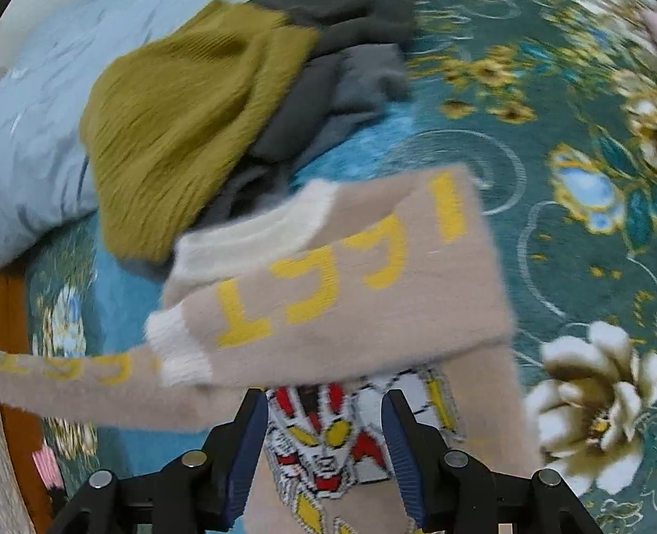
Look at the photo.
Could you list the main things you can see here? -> Sweater, olive knit item, dark grey clothing, light blue pillow, floral bedspread, black gripper fingers
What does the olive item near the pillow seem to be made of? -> Knitted yarn
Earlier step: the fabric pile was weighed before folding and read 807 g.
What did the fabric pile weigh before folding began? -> 807 g
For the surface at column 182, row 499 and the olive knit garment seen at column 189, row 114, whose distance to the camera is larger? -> The olive knit garment seen at column 189, row 114.
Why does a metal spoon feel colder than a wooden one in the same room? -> Metal conducts heat away from your hand faster than wood does.
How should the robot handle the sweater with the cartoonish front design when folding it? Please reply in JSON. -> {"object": "sweater", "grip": "gentle pinch on the fabric", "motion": "slow and smooth", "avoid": "pulling hard or snagging the knit"}
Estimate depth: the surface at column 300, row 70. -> 28.4 centimeters.
